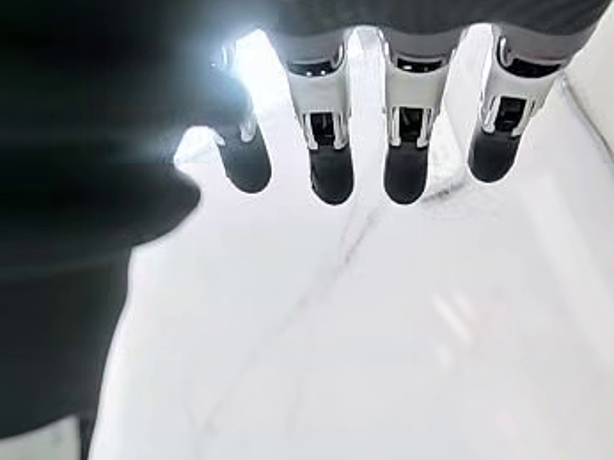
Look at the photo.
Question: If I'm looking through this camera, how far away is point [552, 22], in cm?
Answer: 8.8 cm

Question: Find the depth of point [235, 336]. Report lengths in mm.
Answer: 764 mm

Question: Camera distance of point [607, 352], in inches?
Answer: 20.2 in

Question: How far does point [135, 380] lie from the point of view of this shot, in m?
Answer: 0.819 m

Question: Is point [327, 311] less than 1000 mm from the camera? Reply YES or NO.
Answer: YES

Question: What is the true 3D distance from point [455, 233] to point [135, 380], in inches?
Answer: 19.6 in

